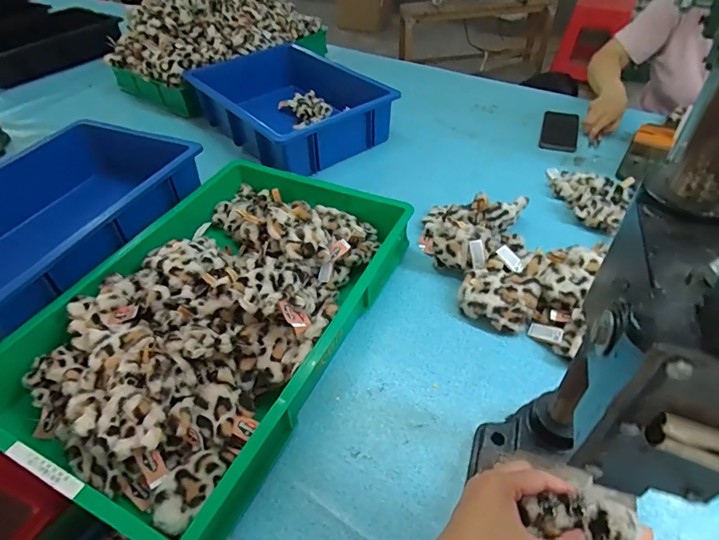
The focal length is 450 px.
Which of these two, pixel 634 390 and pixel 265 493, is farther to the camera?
pixel 265 493

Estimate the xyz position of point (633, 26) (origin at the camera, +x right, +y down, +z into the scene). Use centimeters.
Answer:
(66.2, -58.9, 108.3)

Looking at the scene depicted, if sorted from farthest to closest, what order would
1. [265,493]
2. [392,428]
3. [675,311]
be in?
[392,428] > [265,493] > [675,311]

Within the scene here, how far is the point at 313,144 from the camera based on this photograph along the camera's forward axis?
2.872 feet

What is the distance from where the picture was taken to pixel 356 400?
56.8cm

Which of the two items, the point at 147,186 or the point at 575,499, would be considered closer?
the point at 575,499

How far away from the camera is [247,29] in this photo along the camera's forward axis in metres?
1.128

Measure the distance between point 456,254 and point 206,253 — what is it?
1.224 feet

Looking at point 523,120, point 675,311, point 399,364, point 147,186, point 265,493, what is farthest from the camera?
point 523,120

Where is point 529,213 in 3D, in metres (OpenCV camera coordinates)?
(0.310, -0.102, 0.814)

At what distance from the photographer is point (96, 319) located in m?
0.567

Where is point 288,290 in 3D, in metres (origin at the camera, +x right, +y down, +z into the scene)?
(-0.090, 0.026, 0.567)

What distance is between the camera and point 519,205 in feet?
2.505

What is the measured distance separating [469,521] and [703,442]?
0.195 metres

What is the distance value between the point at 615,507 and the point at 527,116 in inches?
36.95

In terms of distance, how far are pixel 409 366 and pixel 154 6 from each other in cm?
103.2

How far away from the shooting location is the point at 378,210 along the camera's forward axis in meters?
0.787

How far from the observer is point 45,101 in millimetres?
1196

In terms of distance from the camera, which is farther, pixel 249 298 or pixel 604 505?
pixel 249 298

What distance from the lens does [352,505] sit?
0.481 m

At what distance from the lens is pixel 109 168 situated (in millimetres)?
949

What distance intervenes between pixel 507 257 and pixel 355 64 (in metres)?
0.908

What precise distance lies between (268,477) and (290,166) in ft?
1.938
